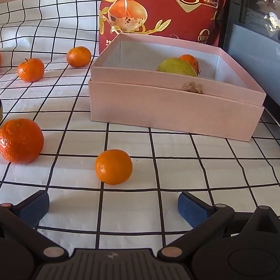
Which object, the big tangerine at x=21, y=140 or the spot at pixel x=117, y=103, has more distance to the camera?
The spot at pixel x=117, y=103.
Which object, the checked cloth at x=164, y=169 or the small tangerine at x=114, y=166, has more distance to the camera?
The checked cloth.
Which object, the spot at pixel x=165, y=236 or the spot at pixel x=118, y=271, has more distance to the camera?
The spot at pixel x=165, y=236.
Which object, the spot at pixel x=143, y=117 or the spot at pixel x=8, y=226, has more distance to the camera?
The spot at pixel x=143, y=117.
